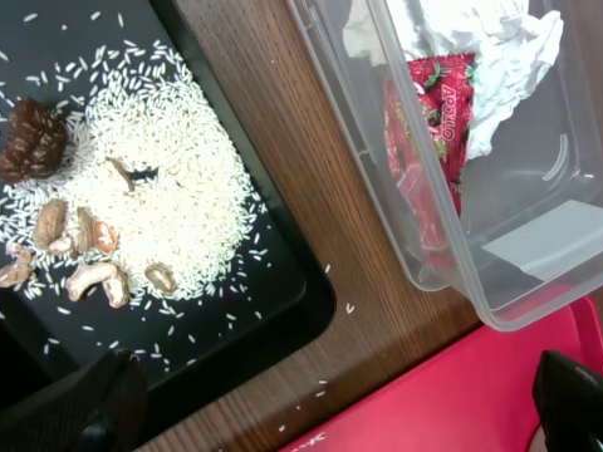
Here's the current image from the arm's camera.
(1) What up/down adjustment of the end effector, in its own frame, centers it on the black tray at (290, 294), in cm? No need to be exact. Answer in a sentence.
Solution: The up/down offset of the black tray at (290, 294) from the tool axis, in the tool frame, is 9 cm down.
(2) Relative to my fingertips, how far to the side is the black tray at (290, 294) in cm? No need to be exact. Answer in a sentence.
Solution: My estimate is 3 cm to the left.
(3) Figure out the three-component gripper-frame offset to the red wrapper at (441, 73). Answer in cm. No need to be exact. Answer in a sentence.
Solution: The red wrapper at (441, 73) is 6 cm to the right, 5 cm up and 20 cm forward.
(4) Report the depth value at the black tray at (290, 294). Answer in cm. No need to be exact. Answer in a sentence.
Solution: I'd estimate 28 cm.
